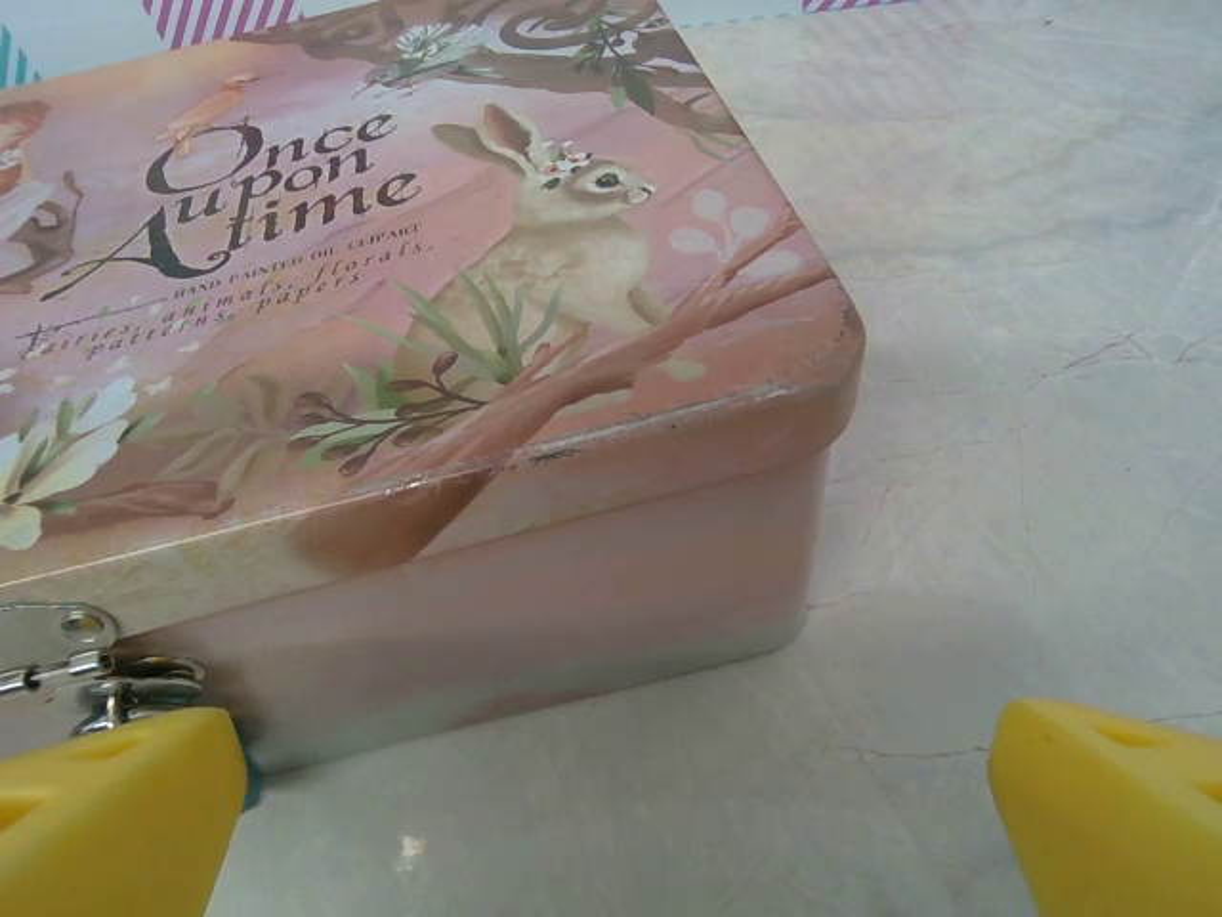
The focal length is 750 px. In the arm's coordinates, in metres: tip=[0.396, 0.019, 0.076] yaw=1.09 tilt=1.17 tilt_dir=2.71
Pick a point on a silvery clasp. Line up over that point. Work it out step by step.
Silvery clasp: at (69, 660)
Where the gripper would land: (654, 866)
Error right in the image ≈ -0.078 m
Error up in the image ≈ 0.015 m
Image right, in the arm's axes = (cos(yaw), sin(yaw)) = (cos(1.09), sin(1.09)) = (0.462, 0.887)
Image up, in the arm's axes = (-sin(yaw), cos(yaw)) = (-0.887, 0.462)
Move = error right · image right + error up · image up = -0.078 · (0.462, 0.887) + 0.015 · (-0.887, 0.462) = (-0.049, -0.062) m
Goal = tip + move = (0.396, 0.019) + (-0.049, -0.062) = (0.347, -0.043) m
Distance to move = √((-0.049)² + (-0.062)²) = 0.079 m
Lined up to begin with (within 0.02 m)? 0.079 ≥ 0.02, so no
